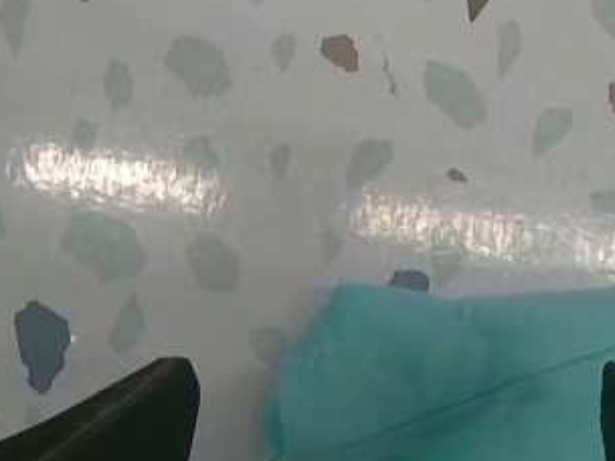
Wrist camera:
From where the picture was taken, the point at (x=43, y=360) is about 0.201 m away.
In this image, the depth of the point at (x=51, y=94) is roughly 0.206 m.
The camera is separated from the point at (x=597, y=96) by 0.207 m.
